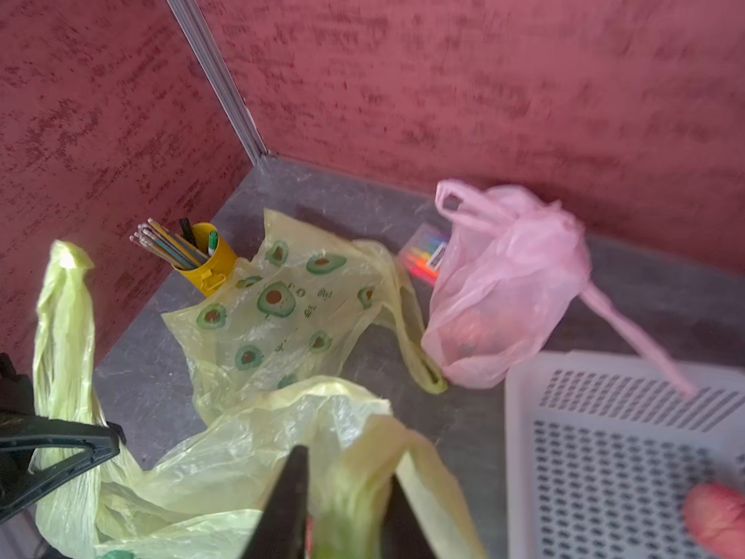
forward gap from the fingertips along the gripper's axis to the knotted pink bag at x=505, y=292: 269mm.
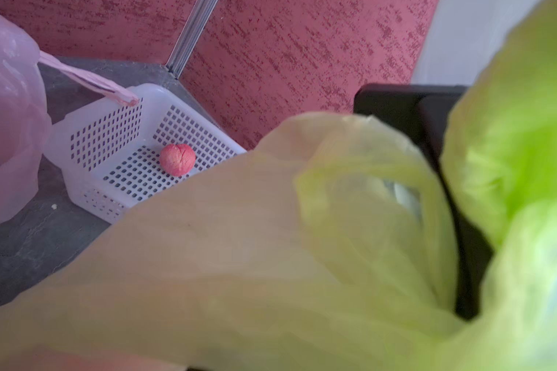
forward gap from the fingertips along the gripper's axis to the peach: 373mm.
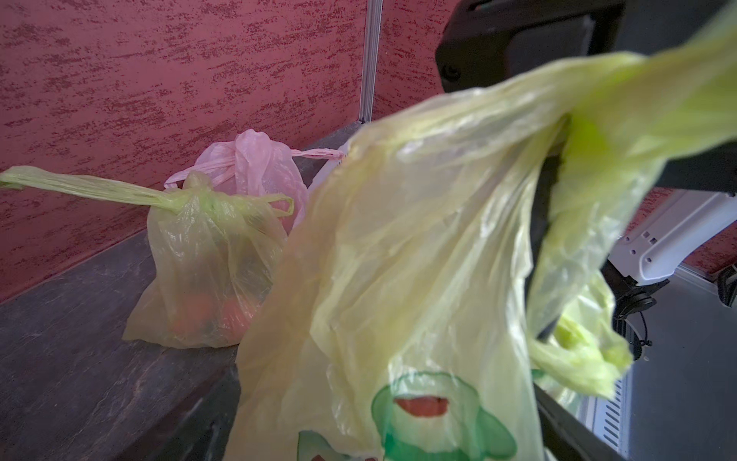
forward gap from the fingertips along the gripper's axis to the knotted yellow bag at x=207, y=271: 205mm.
